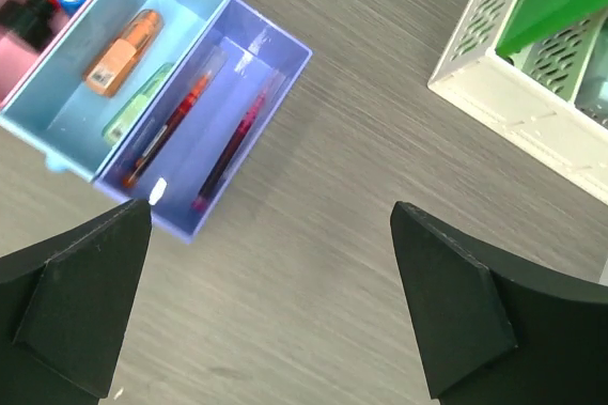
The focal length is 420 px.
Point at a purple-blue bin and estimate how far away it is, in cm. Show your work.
Position in the image: (239, 30)
Opposite edges: (165, 180), (273, 23)
Size in pixels = √((273 − 165)² + (180 − 23)²) = 191 px
Real size ≈ 15.4 cm
Depth = focal length × real size ÷ size in pixels = 420 × 15.4 ÷ 191 = 33.9 cm
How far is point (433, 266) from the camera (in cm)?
10.9
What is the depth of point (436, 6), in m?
0.42
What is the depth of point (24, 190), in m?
0.33
